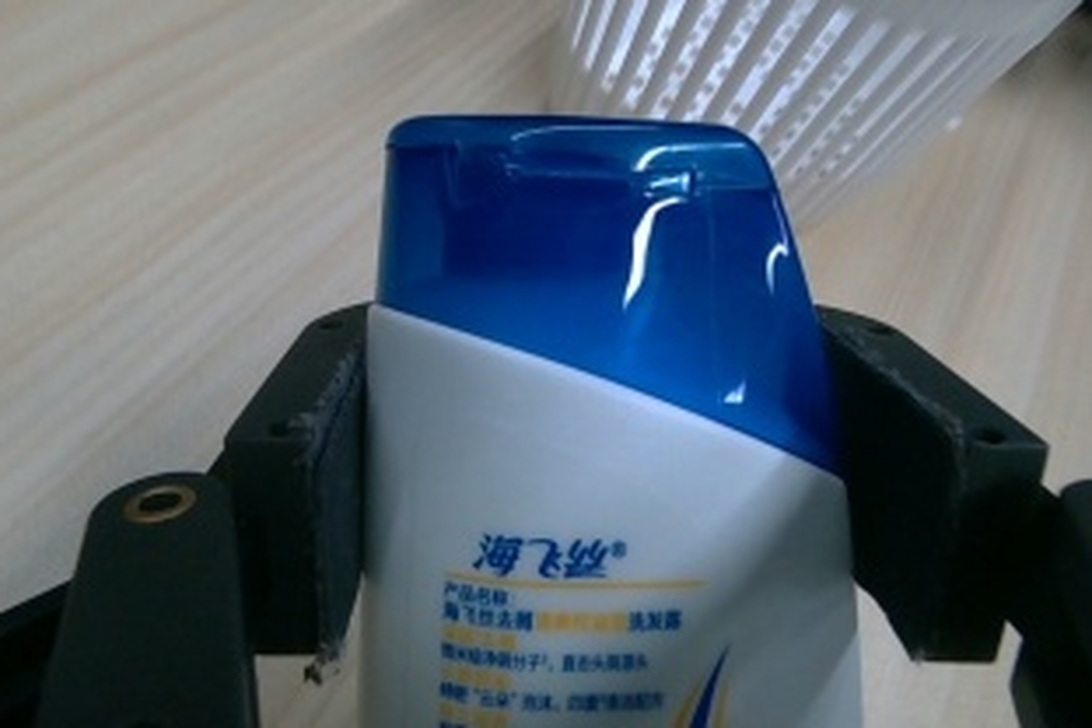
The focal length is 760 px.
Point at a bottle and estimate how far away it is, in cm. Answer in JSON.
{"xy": [607, 579], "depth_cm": 7.3}
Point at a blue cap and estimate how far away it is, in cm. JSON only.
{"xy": [586, 243], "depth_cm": 7.6}
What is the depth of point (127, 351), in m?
0.17
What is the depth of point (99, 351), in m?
0.17
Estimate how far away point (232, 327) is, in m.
0.18
